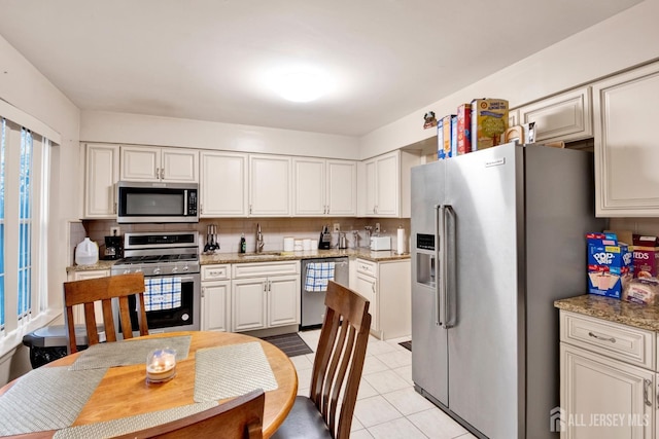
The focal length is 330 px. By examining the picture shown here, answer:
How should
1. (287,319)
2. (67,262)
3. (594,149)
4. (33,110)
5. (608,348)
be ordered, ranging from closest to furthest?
(608,348) < (594,149) < (33,110) < (67,262) < (287,319)

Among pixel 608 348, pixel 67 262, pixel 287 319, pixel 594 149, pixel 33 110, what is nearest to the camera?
pixel 608 348

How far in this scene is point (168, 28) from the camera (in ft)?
6.13

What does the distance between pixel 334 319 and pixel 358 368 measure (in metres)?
0.36

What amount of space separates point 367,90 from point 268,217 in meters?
1.92

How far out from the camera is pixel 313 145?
411cm

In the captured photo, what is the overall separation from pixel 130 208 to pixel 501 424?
351 centimetres

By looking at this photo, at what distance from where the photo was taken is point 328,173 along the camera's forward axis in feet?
13.8

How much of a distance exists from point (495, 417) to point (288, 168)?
3114mm

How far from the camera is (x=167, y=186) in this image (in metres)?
3.40

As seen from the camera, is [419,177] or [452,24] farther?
[419,177]

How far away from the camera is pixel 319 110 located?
3.27 metres

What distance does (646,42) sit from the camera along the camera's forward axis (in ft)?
5.37

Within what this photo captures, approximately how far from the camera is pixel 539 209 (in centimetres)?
179

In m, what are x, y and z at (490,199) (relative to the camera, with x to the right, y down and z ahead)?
(0.90, -0.11, 1.85)

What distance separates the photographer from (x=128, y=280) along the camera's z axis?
1.80 m

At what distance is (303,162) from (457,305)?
8.57 ft

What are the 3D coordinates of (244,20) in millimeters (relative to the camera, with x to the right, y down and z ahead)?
(-460, -1081, 1787)

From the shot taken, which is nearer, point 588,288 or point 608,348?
point 608,348

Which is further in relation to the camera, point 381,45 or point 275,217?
point 275,217

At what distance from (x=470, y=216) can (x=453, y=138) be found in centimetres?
62

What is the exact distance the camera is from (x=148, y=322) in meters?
3.06

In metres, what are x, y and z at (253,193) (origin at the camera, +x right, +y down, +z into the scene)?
(-0.88, -0.30, 3.84)
